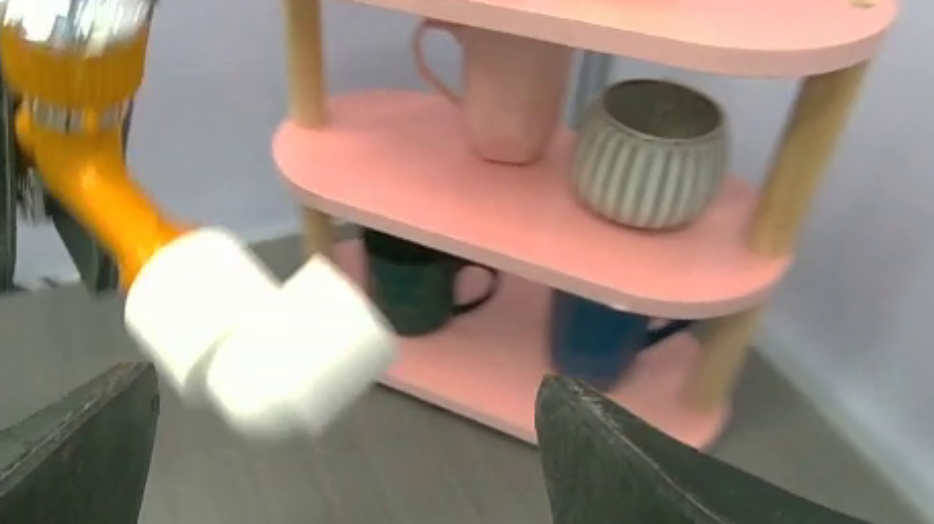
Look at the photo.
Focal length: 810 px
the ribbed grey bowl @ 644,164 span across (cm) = 9.4
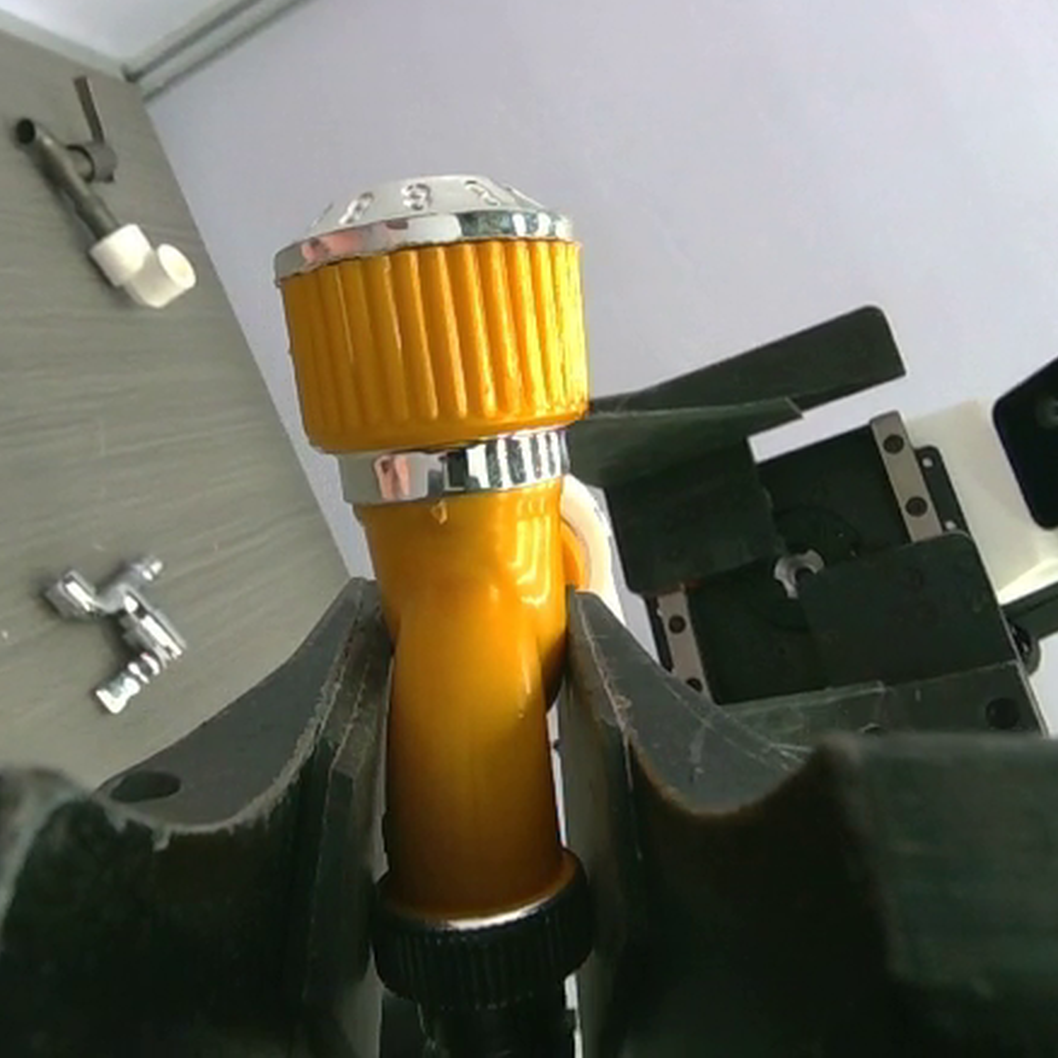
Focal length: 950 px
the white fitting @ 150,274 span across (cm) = 5.9
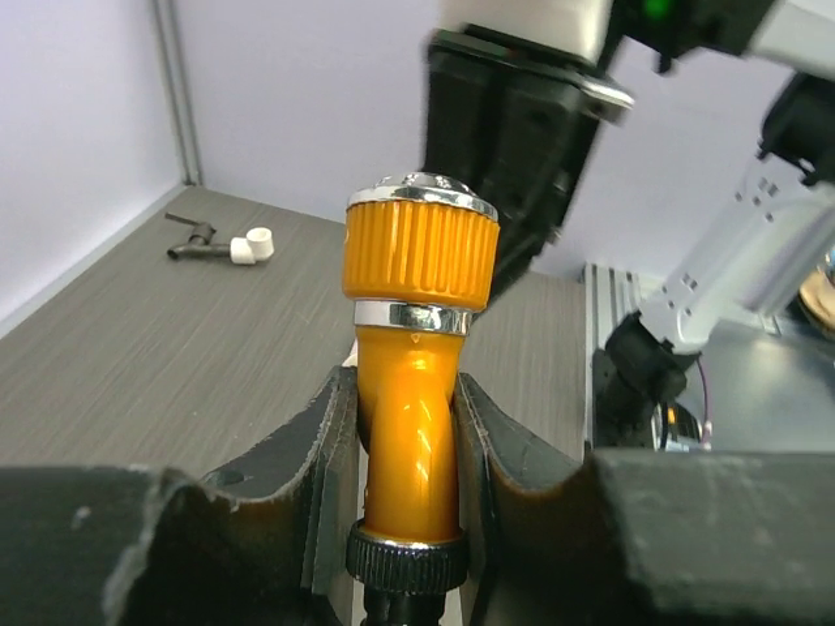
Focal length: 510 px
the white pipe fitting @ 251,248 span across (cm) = 6.1
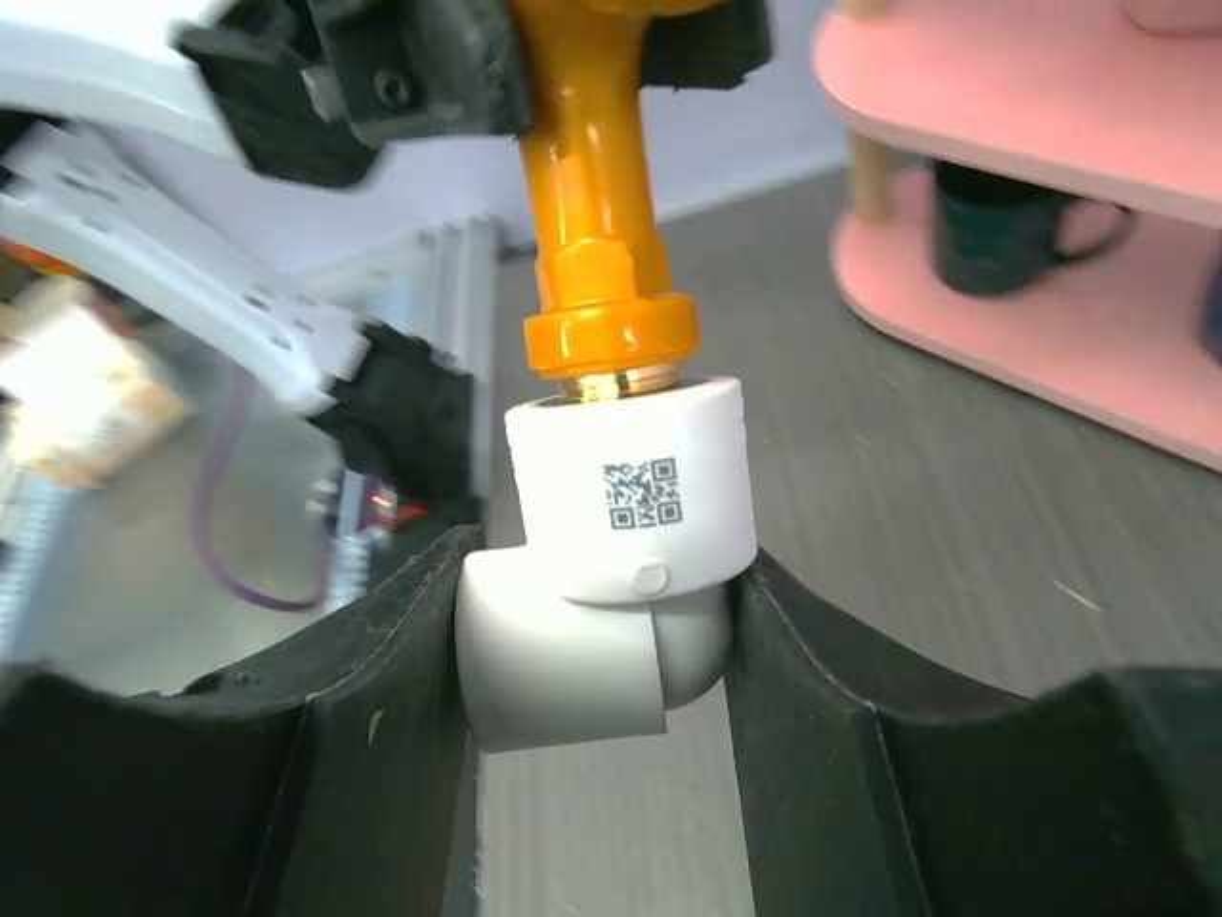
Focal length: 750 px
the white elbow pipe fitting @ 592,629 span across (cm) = 4.7
